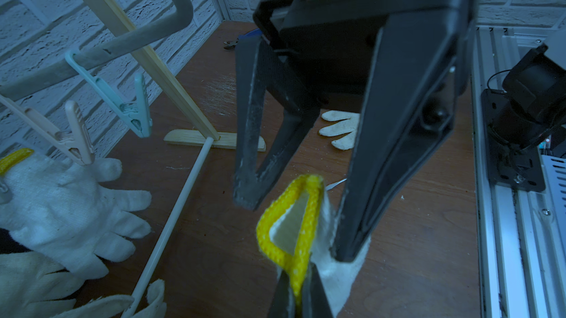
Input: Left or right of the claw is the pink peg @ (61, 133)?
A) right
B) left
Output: B
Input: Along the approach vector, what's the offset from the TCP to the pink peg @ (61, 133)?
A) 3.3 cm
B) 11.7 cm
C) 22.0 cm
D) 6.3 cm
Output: B
